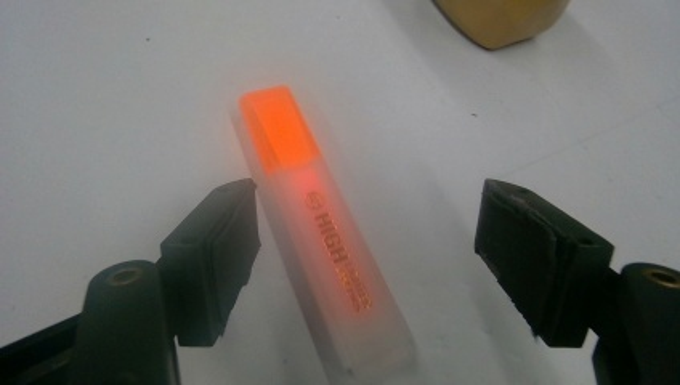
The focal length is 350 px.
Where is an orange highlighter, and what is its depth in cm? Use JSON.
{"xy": [358, 326], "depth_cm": 11.3}
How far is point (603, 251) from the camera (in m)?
0.07
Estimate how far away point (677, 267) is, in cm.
16.0
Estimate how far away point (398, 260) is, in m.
0.14
